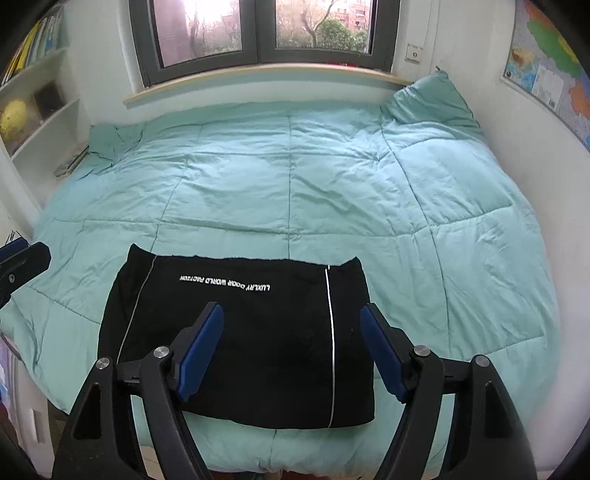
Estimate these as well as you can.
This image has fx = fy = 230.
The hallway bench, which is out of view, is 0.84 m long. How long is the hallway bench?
The hallway bench is 0.84 m long.
What's the distance from my viewpoint to the spot at (361, 428)? Reply in plain English.
From where the picture was taken, the spot at (361, 428) is about 10.9 in away.
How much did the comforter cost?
Can't tell from the photo.
Looking at this photo, what's the depth of the spot at (367, 244)? Reply in plain English.
From where the picture was taken, the spot at (367, 244) is about 20.3 in away.
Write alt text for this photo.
Two black grippers with blue pads reach toward a black garment spread on a pale green quilted comforter below a window.
I'd like the distance from the camera to the bed located at (295, 192). Reply in plain English.
Judging by eye, the bed located at (295, 192) is 24.3 in from the camera.
Compute the depth of the folded garment located at (240, 332) in camera coordinates. Reply in plain English.
The estimated depth of the folded garment located at (240, 332) from the camera is 15.2 in.
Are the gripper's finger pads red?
No, they're blue.
